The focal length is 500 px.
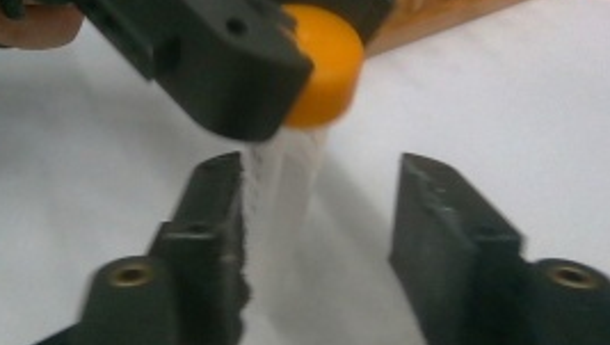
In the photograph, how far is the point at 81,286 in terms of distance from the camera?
8.13 inches

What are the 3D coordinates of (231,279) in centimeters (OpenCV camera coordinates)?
(-1.2, 1.7, 7.9)

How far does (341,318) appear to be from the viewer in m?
0.204

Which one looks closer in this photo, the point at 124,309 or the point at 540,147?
the point at 124,309

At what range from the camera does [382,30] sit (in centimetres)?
30.6

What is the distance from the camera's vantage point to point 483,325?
0.077 metres

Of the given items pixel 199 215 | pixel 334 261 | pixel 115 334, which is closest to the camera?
pixel 115 334

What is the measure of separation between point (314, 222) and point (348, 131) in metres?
0.063

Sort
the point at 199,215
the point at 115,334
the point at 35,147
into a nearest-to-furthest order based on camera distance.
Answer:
the point at 115,334 < the point at 199,215 < the point at 35,147

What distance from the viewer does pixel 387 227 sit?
23.4cm

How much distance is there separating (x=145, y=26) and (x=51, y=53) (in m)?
0.280

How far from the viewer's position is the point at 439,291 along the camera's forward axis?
0.083 metres

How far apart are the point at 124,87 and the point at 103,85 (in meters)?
0.013

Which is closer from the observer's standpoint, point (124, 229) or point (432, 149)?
point (124, 229)

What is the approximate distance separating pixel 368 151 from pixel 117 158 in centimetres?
13.1

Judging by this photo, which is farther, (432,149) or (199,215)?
(432,149)

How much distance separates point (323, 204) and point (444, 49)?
0.148 metres

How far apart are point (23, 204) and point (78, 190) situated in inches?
1.04

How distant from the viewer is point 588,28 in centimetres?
34.3

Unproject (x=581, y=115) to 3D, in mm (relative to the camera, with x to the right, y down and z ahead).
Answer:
(154, -32, 288)

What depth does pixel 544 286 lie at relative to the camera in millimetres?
67

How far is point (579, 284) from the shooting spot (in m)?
0.068

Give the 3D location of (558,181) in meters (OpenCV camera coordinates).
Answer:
(0.126, 0.005, 0.256)
